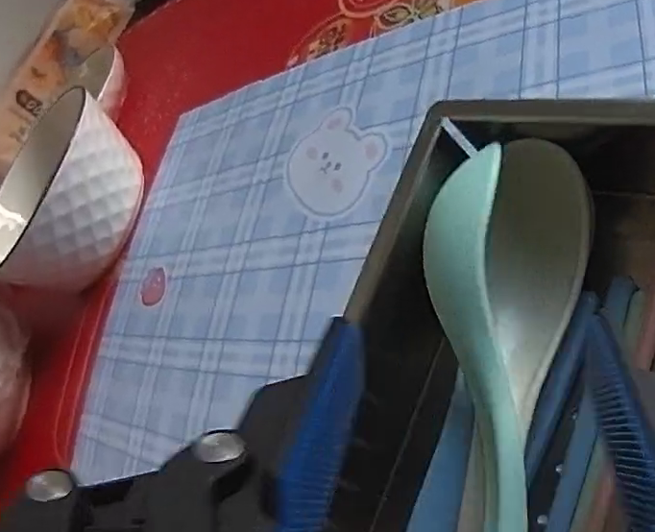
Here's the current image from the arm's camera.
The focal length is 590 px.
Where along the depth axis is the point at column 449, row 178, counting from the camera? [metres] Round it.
0.17
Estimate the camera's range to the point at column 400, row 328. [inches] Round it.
7
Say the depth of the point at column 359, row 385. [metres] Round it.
0.12
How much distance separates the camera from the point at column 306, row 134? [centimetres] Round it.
30
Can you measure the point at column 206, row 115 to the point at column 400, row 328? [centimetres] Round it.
26
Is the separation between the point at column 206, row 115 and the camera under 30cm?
No
